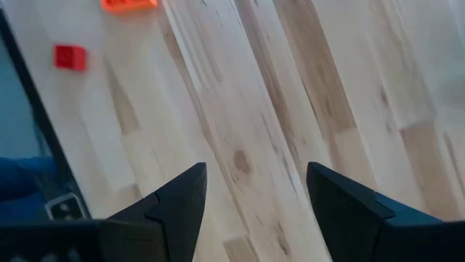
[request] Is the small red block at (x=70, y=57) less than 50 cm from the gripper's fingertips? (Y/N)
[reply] Y
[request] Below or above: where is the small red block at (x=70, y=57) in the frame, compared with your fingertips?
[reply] above
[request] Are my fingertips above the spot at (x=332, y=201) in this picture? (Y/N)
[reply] Y
